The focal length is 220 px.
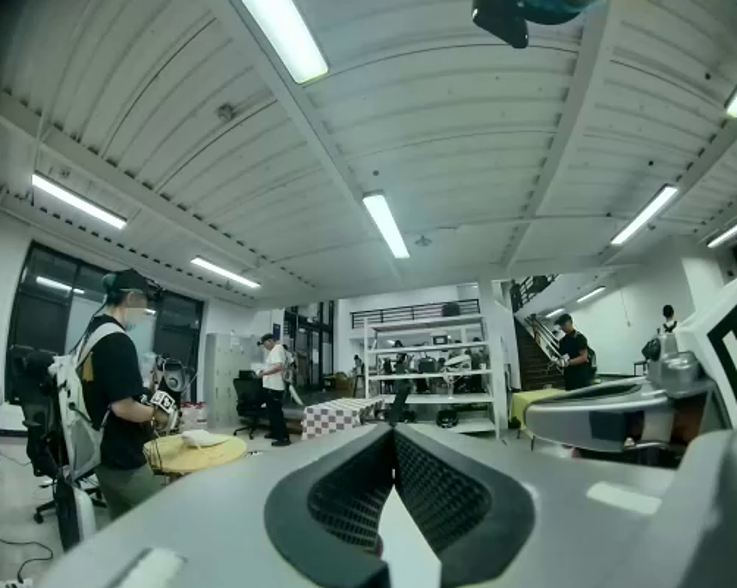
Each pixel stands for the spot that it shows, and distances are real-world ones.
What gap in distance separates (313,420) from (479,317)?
276.0cm

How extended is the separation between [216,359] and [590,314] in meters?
8.352

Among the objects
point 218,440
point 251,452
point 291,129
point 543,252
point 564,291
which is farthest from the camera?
point 564,291

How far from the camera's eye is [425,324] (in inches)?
136.19

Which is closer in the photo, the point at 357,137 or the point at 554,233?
the point at 357,137

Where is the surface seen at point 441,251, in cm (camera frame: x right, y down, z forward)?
(115.2, -70.2, 341.4)

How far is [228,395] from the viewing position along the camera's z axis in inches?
145.64

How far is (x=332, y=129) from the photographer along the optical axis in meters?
1.578

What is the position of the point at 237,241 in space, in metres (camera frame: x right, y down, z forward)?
(-1.905, -0.785, 3.007)

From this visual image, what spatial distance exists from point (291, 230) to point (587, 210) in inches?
154.34

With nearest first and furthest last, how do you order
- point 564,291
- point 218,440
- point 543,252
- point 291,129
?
point 218,440
point 291,129
point 543,252
point 564,291

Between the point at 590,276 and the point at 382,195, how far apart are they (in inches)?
209.29

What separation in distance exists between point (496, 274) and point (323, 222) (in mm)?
3105

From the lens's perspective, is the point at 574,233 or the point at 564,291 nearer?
the point at 574,233

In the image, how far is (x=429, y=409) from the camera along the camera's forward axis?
3.401 metres

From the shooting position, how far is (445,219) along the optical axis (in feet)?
8.706

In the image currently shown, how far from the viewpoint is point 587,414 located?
0.284 ft

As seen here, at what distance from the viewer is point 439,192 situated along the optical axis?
2.226 meters

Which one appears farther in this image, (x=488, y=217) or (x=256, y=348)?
(x=256, y=348)

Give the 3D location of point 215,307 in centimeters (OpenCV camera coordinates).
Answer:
(-321.0, 22.0, 421.3)

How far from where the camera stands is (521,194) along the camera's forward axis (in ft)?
6.793

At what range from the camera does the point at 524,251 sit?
3178mm

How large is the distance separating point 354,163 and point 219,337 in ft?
12.972
